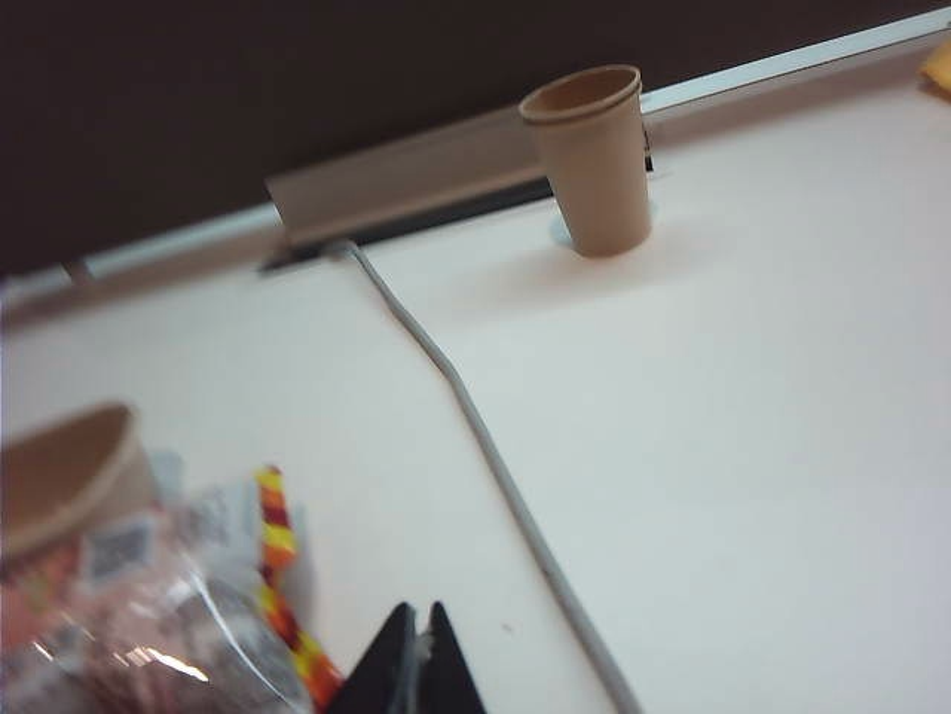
need width of the cup seen at (593,159)
I need it in millimetres.
approximately 61 mm

Can you estimate how long the cup seen at (593,159) is? I need it in millimetres.
approximately 115 mm

